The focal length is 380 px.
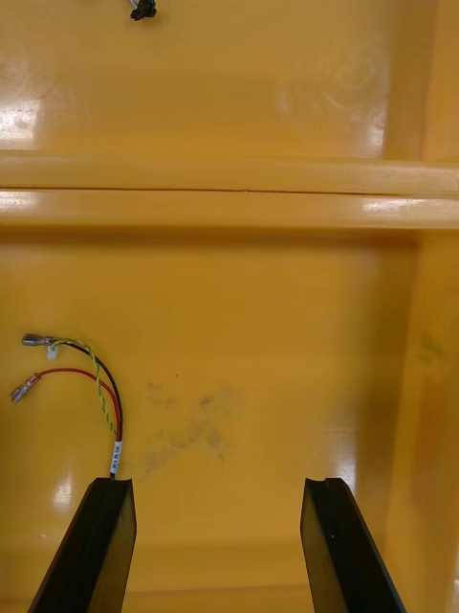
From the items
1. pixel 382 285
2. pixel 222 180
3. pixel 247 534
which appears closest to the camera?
pixel 222 180

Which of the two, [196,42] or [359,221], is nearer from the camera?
[359,221]

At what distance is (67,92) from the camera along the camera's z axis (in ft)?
0.695

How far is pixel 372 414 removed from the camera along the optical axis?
0.870ft

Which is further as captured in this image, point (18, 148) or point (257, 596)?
point (257, 596)

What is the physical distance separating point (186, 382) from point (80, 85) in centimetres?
18.8

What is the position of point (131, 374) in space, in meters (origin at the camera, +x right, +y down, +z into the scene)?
(-0.058, 0.044, 0.246)

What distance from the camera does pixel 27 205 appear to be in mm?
163

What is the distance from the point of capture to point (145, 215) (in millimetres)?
167

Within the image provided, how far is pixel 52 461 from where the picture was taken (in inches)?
10.01

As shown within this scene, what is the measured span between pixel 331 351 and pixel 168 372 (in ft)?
0.358

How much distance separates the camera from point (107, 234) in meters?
0.227

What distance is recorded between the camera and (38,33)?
0.205 meters

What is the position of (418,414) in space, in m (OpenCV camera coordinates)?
(0.130, 0.071, 0.247)

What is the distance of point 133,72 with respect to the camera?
0.696 ft

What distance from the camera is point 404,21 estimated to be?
21.7 cm

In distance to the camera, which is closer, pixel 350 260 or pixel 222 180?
pixel 222 180

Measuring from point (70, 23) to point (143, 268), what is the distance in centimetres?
13.9

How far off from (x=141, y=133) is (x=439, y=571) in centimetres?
31.8

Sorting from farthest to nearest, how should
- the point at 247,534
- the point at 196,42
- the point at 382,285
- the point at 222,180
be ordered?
the point at 247,534 > the point at 382,285 > the point at 196,42 > the point at 222,180

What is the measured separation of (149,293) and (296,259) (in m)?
0.095

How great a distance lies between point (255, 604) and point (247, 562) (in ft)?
0.108

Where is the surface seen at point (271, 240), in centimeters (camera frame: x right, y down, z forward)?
(3.1, -4.1, 23.5)
